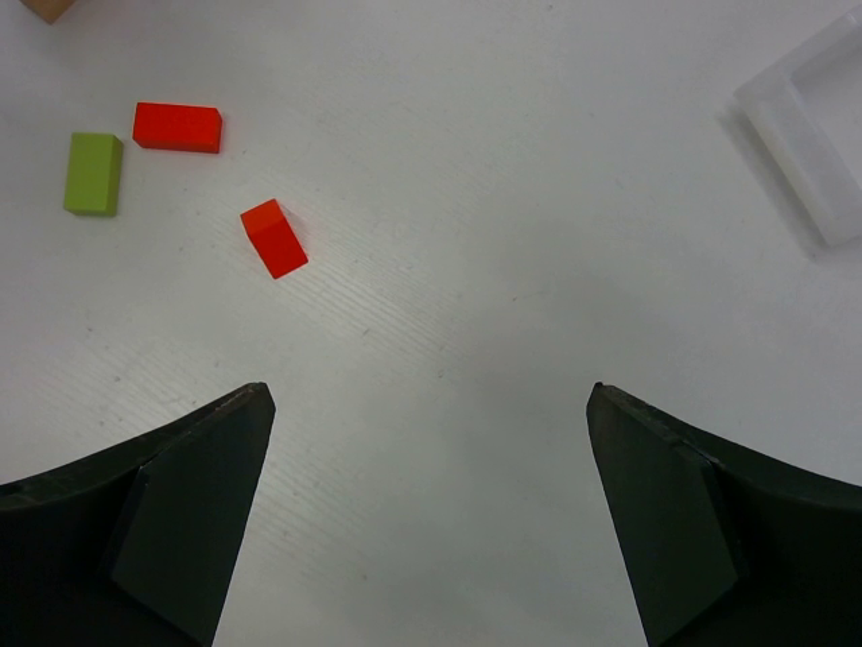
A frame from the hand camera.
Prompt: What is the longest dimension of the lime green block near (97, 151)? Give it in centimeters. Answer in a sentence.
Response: Along its longest axis, the lime green block near (97, 151) measures 5 centimeters.

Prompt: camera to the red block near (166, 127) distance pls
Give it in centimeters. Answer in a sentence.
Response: Seen from the camera, the red block near (166, 127) lies at a depth of 33 centimeters.

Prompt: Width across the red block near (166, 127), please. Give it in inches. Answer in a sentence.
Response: To fit around the red block near (166, 127), the fingers should spread 1 inch.

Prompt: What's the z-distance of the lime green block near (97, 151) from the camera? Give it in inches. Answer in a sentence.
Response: The lime green block near (97, 151) appears at a camera distance of 13 inches.

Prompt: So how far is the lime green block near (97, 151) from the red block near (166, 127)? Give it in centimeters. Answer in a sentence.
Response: A straight line from the lime green block near (97, 151) to the red block near (166, 127) would be 4 centimeters long.

